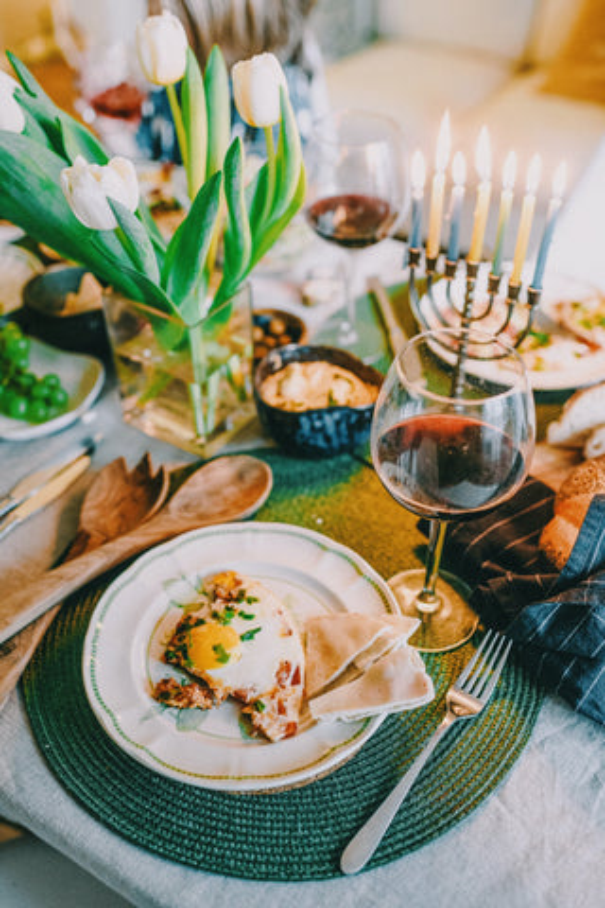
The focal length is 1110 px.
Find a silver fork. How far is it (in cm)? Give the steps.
Pixel: (456, 708)
Opposite edges: (345, 873), (503, 638)
Size in the image = √((503 - 345)² + (873 - 638)²) = 283 px
True size ≈ 18.9 cm
Depth = focal length · true size / size in the image = 1110 · 18.9 / 283 = 74.1 cm
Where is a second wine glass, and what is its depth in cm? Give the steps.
Pixel: (449, 458)
Opposite edges: (430, 651), (464, 330)
Size in the image = √((464 - 430)² + (651 - 330)²) = 323 px
True size ≈ 21.0 cm
Depth = focal length · true size / size in the image = 1110 · 21.0 / 323 = 72.2 cm
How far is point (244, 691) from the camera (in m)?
0.710
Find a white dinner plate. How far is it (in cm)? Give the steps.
Pixel: (220, 727)
Opposite edges: (125, 750), (333, 541)
Size in the image = √((333 - 125)² + (750 - 541)²) = 295 px
True size ≈ 19.8 cm
Depth = focal length · true size / size in the image = 1110 · 19.8 / 295 = 74.5 cm
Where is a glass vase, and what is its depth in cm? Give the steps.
Pixel: (184, 371)
Opposite edges: (106, 294), (241, 428)
Size in the image = √((241 - 106)² + (428 - 294)²) = 190 px
True size ≈ 16.5 cm
Depth = focal length · true size / size in the image = 1110 · 16.5 / 190 = 96.4 cm
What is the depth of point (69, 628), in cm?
79.6
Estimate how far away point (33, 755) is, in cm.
72.2
